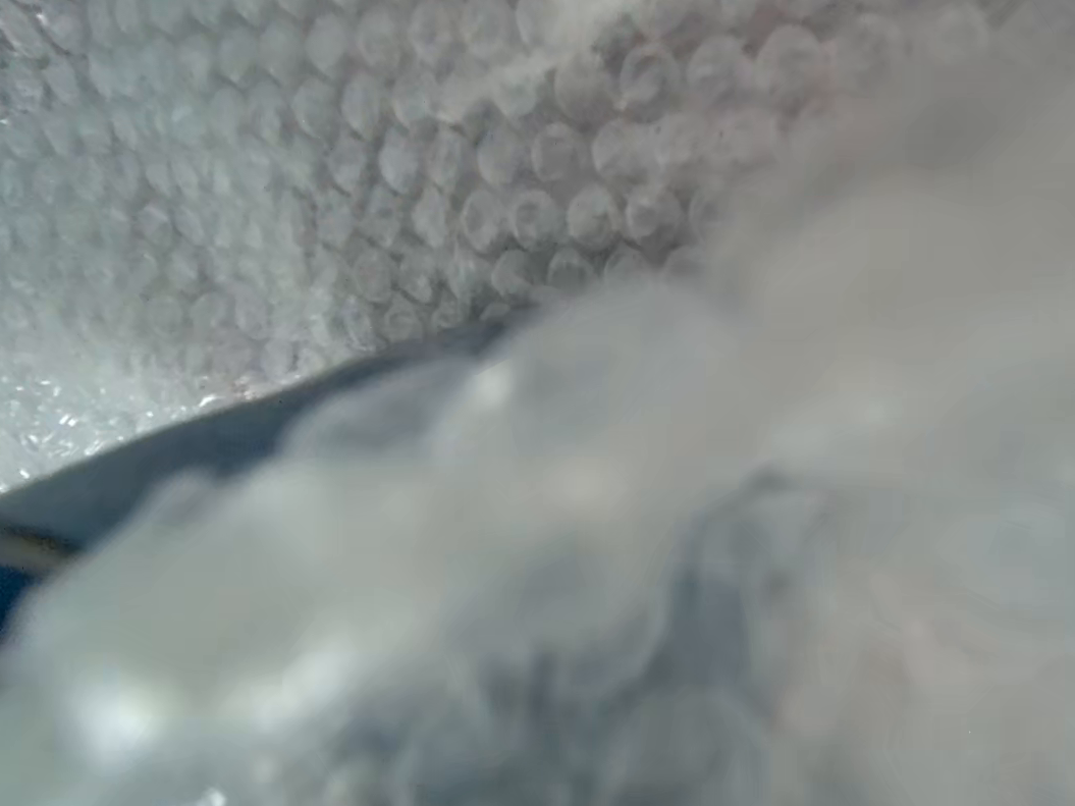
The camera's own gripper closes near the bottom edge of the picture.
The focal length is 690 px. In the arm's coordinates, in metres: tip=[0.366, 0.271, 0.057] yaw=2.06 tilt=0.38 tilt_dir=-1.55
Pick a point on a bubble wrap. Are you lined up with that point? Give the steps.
Bubble wrap: at (257, 87)
Going straight down, the gripper lands at: (705, 617)
Error right in the picture ≈ -0.089 m
Error up in the picture ≈ 0.093 m
Picture right, in the arm's axes = (cos(yaw), sin(yaw)) = (cos(2.06), sin(2.06)) = (-0.470, 0.883)
Picture up, in the arm's axes = (-sin(yaw), cos(yaw)) = (-0.883, -0.470)
Move = error right × picture right + error up × picture up = -0.089 × (-0.470, 0.883) + 0.093 × (-0.883, -0.470) = (-0.040, -0.122) m
Target = tip + move = (0.366, 0.271) + (-0.040, -0.122) = (0.326, 0.149) m
Length of the move = √((-0.040)² + (-0.122)²) = 0.128 m
Lined up (within 0.02 m)? 0.128 ≥ 0.02, so no
